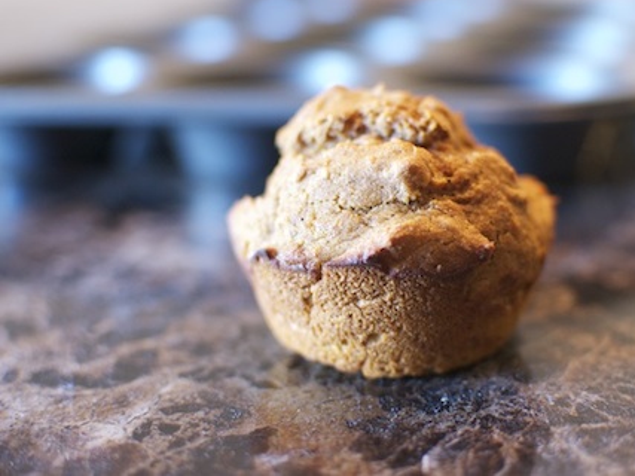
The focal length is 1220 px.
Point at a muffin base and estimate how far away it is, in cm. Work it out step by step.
Location: (390, 316)
Edge pixels: (262, 310), (518, 319)
Apparent size = sqrt((518 - 262)^2 + (319 - 310)^2) = 256 px
True size ≈ 5.9 cm
Distance = focal length * true size / apparent size = 1220 * 5.9 / 256 = 28.1 cm
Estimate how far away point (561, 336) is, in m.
0.311
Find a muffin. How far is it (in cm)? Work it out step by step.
Location: (391, 235)
Edge pixels: (237, 203), (534, 280)
Apparent size = sqrt((534 - 237)^2 + (280 - 203)^2) = 307 px
True size ≈ 7.1 cm
Distance = focal length * true size / apparent size = 1220 * 7.1 / 307 = 28.2 cm
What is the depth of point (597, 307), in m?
0.330
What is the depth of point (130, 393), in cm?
28.6
